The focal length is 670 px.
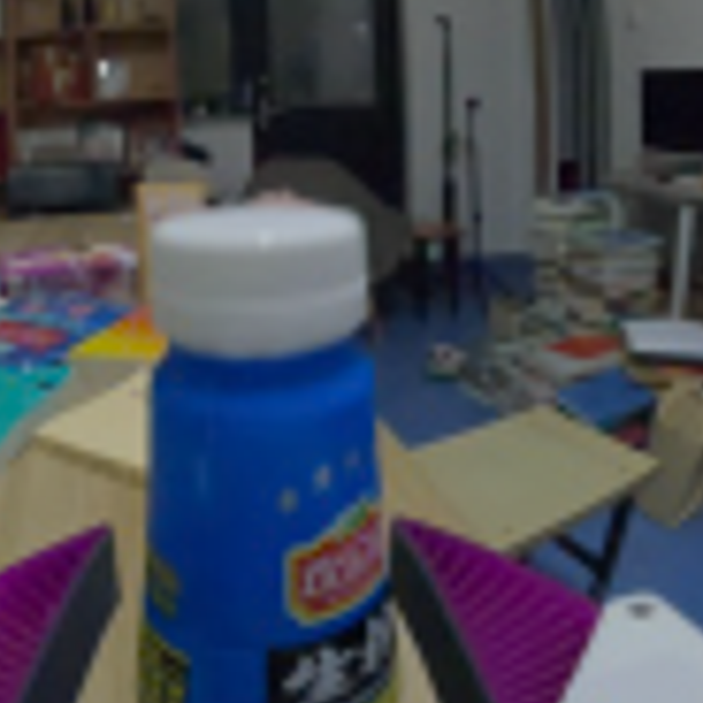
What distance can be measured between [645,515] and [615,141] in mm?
1995

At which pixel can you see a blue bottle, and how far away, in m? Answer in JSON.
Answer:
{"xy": [271, 553], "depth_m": 0.104}

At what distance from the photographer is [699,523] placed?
1644mm

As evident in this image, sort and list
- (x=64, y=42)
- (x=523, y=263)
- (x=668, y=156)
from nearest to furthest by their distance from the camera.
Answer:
(x=668, y=156)
(x=64, y=42)
(x=523, y=263)

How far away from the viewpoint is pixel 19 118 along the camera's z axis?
287.2 centimetres

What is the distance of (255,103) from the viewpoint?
3.384 m

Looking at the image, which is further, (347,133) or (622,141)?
(347,133)

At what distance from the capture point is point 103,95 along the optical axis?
9.454 feet

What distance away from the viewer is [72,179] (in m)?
2.303

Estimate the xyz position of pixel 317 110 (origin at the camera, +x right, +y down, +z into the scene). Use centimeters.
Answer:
(-16.9, -132.4, 352.7)

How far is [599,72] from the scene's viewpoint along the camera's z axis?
310.7 centimetres

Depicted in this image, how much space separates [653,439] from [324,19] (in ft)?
9.347

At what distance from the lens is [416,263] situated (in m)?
3.552

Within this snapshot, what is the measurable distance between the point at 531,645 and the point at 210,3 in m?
3.673

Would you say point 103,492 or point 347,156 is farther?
point 347,156

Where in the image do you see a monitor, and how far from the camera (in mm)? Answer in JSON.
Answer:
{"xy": [699, 126], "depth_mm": 2217}

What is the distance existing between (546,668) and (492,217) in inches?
160.34

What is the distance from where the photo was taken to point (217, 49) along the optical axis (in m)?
3.252

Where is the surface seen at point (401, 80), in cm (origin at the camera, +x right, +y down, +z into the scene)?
(31.4, -151.7, 356.2)
